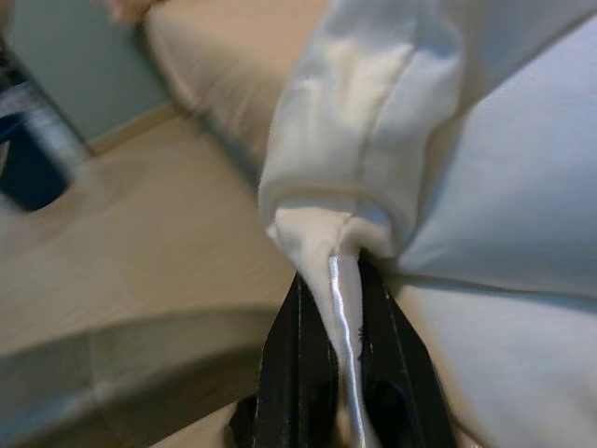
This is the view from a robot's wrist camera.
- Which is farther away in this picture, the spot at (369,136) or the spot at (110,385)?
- the spot at (110,385)
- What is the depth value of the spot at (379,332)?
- Somewhere near 2.9 inches.
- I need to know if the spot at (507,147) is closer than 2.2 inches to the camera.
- no
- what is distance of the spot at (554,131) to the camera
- 2.6 inches from the camera.
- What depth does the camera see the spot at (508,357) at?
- Depth: 2.9 inches.
